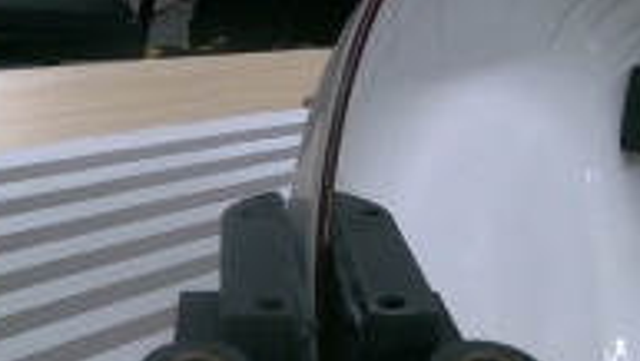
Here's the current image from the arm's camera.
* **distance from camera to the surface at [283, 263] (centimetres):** 8.8
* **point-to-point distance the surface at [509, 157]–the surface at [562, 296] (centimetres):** 4.1
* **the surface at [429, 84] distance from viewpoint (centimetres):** 17.2
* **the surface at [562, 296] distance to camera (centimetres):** 19.9
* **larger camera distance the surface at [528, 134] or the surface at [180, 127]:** surface at [180, 127]
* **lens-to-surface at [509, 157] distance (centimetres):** 19.0
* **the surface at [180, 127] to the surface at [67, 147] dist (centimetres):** 8.5
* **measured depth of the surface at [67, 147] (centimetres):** 40.0
